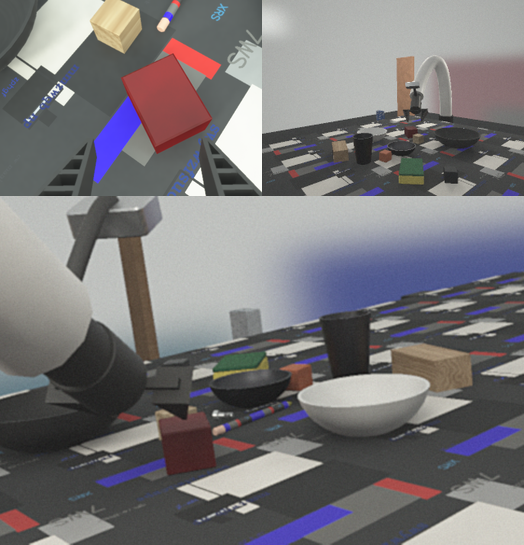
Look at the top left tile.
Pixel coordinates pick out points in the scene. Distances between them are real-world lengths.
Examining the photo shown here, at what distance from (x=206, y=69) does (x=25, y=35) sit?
0.516ft

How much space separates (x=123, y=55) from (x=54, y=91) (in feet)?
0.236

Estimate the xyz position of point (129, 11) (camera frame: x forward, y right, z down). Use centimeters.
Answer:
(22.4, -0.1, -7.4)

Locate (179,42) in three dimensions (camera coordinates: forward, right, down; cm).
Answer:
(24.4, 4.7, -5.3)

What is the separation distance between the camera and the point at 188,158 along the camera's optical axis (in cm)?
20.7

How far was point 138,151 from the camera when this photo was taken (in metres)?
0.214

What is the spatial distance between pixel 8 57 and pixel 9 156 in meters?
0.083

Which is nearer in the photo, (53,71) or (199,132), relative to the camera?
(199,132)

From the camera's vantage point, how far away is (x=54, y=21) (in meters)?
0.269

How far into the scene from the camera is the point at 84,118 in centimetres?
23.0

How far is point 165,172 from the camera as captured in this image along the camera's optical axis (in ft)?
0.674

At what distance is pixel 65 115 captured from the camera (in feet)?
0.763

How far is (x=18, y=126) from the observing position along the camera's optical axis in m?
0.235

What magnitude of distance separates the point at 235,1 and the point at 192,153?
6.23 inches

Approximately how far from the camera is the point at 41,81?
0.247 metres

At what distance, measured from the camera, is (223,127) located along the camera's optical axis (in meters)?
0.211

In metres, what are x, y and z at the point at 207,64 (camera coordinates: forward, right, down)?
(0.233, 0.070, -0.031)

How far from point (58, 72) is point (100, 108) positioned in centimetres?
5.6

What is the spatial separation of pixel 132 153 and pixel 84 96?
0.225ft
